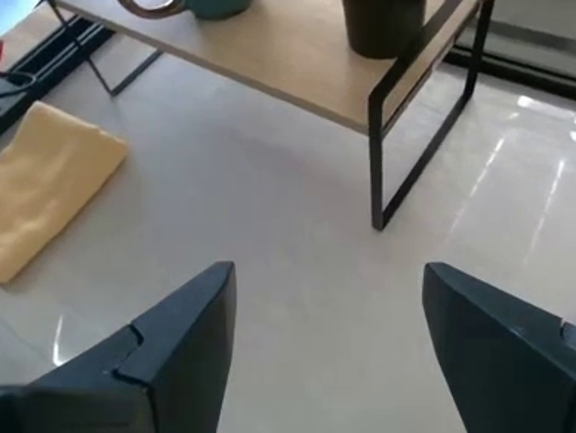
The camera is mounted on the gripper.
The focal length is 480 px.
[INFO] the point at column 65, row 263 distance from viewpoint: 50.5 centimetres
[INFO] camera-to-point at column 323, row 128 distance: 54.2 centimetres
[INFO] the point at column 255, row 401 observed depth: 40.0 centimetres
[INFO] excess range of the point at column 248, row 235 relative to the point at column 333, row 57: 10.4 centimetres
